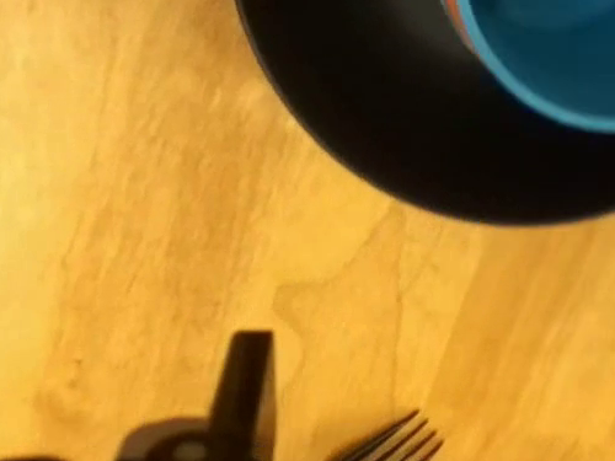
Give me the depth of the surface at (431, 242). It's 34.1 cm away.
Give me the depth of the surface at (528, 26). It's 29.0 cm away.
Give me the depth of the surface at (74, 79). It's 32.7 cm away.
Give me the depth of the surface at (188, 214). It's 34.2 cm away.
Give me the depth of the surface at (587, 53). It's 26.0 cm away.
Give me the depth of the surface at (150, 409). It's 37.0 cm away.
